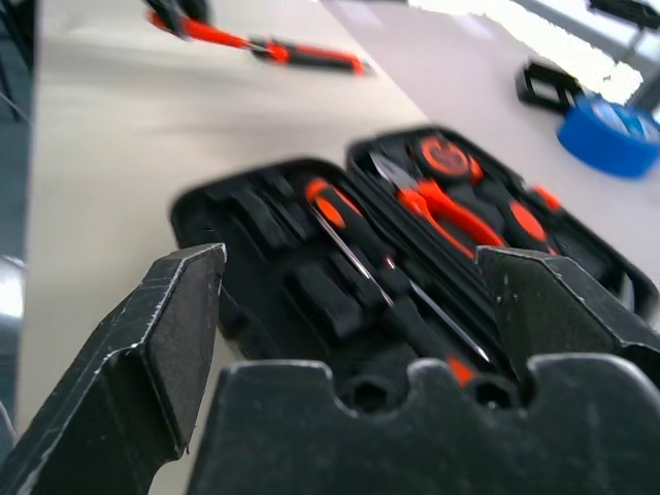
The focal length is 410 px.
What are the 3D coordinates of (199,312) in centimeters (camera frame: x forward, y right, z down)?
(8.0, -2.5, 1.3)

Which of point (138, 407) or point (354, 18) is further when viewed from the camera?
point (354, 18)

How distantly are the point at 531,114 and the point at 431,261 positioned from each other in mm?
388

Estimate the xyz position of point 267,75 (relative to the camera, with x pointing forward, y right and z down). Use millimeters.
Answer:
(465, -68, -193)

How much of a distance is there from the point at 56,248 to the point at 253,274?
12.7 cm

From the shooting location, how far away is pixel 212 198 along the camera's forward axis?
0.915ft

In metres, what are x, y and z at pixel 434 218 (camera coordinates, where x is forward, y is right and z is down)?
(0.323, 0.085, -0.021)

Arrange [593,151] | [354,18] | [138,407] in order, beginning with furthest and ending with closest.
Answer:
[354,18]
[593,151]
[138,407]

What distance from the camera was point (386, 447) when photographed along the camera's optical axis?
0.042 metres

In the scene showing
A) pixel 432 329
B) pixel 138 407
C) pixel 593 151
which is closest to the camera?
pixel 138 407

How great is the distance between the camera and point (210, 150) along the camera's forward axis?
35.5 centimetres

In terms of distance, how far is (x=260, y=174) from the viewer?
0.304 m

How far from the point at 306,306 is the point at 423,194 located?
0.144 metres

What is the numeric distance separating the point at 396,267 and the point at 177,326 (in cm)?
21.6

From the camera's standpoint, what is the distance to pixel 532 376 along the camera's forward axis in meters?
0.051

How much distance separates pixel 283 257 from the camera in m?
0.274

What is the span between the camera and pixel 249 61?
0.480 meters

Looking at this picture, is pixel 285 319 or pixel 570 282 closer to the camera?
pixel 570 282

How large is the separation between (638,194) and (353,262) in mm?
392

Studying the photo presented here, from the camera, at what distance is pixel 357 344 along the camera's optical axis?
0.238m

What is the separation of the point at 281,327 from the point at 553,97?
22.53 inches

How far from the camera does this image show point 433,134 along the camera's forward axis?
15.49 inches

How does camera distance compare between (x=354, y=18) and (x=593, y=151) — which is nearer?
(x=593, y=151)
